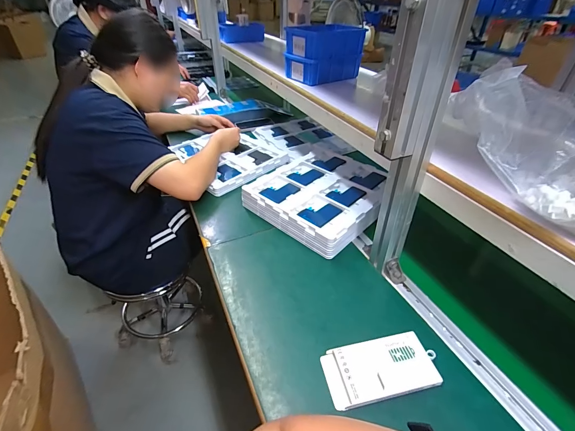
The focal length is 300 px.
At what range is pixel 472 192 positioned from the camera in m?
0.409

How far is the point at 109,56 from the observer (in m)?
0.744

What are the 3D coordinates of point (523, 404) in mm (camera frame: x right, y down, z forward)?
(319, 255, 402)

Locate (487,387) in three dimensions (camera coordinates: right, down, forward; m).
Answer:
(0.283, 0.244, 0.421)

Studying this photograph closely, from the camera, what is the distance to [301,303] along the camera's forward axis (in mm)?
522

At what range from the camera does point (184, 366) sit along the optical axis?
3.769 ft

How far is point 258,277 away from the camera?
56.6cm

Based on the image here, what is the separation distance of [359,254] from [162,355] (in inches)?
35.80

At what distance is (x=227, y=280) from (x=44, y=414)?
0.397 meters

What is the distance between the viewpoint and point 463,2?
1.080 ft

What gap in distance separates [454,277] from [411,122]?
540 mm

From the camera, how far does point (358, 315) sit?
500mm

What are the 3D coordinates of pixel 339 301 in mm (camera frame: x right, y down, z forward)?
(90, 151, 519)

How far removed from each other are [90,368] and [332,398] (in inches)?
46.90

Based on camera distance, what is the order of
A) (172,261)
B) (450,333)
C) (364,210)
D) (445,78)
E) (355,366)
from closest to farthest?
(445,78), (355,366), (450,333), (364,210), (172,261)

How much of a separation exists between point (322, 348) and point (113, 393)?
1073 mm

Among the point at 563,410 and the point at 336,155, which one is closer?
the point at 563,410

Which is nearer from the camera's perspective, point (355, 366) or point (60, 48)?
point (355, 366)

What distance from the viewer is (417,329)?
0.477 meters

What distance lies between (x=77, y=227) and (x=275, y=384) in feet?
2.210

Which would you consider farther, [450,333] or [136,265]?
[136,265]

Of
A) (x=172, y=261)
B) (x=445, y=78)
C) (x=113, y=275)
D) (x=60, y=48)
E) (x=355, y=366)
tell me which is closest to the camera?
(x=445, y=78)

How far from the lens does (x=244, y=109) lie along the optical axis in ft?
3.717
